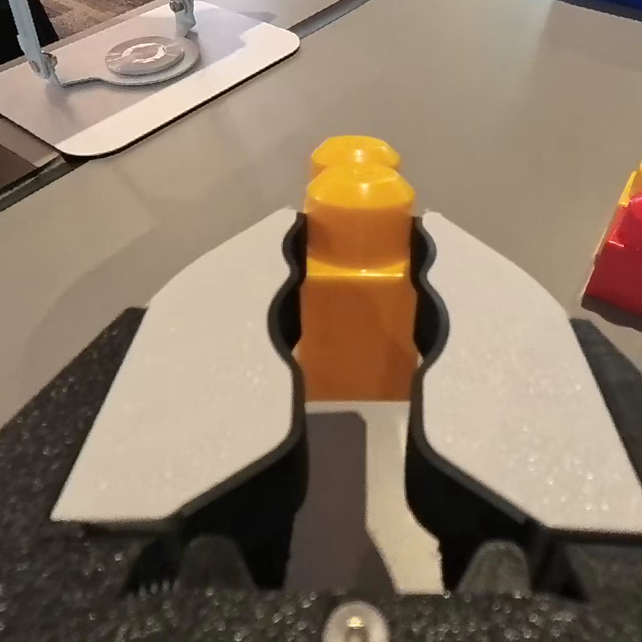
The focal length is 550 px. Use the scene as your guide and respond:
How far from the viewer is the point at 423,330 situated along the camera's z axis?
0.106 metres

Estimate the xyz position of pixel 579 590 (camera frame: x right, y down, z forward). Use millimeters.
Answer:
(28, 28, 60)

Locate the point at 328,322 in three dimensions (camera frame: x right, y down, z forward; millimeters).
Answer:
(3, -1, 136)

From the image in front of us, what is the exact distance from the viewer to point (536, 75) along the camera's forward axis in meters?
0.412

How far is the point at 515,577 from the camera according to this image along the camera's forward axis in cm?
6.0

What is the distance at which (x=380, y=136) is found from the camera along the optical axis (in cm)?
37.2

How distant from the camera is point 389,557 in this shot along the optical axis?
212mm

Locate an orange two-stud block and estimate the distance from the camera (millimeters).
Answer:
(358,286), 131 millimeters

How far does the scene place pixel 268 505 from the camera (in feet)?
0.246

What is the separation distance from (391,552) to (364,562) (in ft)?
0.035

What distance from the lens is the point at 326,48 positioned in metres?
0.456

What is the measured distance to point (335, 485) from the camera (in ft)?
0.752
